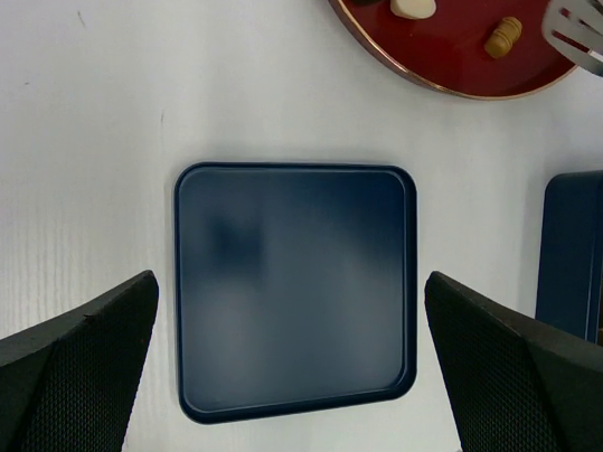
> Is the point at <209, 168> or the point at <479, 439> the nearer one? Answer in a sentence.
The point at <479, 439> is nearer the lens.
> which one is more distant the point at <566, 84> or the point at <110, 239>
Answer in a sentence.
The point at <566, 84> is deeper.
> Measure how far the point at <216, 20> and the point at <241, 257> are from each other. Tell me briefly.
Looks like 170 mm.
